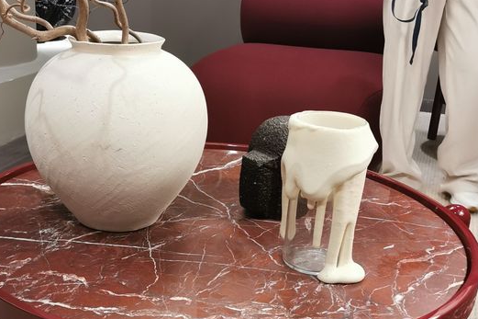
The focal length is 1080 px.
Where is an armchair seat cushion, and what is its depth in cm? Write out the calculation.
Pixel: (284, 85)
Edge pixels: (204, 91), (380, 80)
Size in pixels = √((380 − 204)² + (91 − 80)²) = 176 px
Actual size ≈ 55.5 cm
Depth = focal length × actual size / size in pixels = 1080 × 55.5 / 176 = 340.6 cm
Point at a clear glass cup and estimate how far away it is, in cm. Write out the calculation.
Pixel: (305, 242)
Edge pixels: (302, 271), (312, 205)
Size in pixels = √((312 − 302)² + (271 − 205)²) = 67 px
Actual size ≈ 11.4 cm
Depth = focal length × actual size / size in pixels = 1080 × 11.4 / 67 = 183.8 cm
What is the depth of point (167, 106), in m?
1.82
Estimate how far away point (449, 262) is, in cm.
183.9
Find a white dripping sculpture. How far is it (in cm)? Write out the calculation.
Pixel: (319, 181)
Edge pixels: (321, 280), (328, 113)
Size in pixels = √((328 − 321)² + (280 − 113)²) = 167 px
Actual size ≈ 26.6 cm
Depth = focal length × actual size / size in pixels = 1080 × 26.6 / 167 = 172.0 cm
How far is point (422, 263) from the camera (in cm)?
183.3
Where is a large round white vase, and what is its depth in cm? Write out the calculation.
Pixel: (116, 129)
Edge pixels: (113, 31), (118, 230)
Size in pixels = √((118 − 113)² + (230 − 31)²) = 199 px
Actual size ≈ 33.8 cm
Depth = focal length × actual size / size in pixels = 1080 × 33.8 / 199 = 183.4 cm
